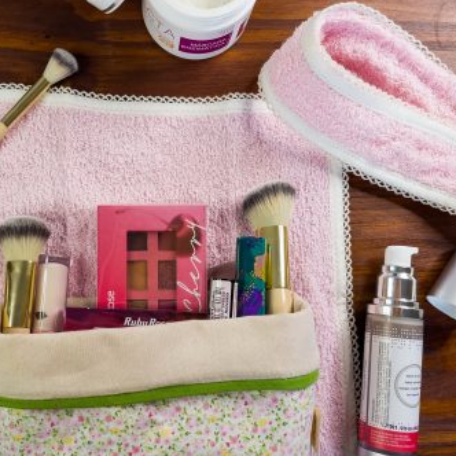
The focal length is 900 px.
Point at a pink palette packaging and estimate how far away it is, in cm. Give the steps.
Pixel: (151, 257)
Endpoints: (98, 249), (205, 265)
Size in the image = √((205 - 98)² + (265 - 249)²) = 108 px
Actual size ≈ 6.5 cm
Depth = focal length × actual size / size in the image = 900 × 6.5 / 108 = 54.2 cm
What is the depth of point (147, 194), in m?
0.58
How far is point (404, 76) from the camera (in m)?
0.59
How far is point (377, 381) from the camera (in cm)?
55.2
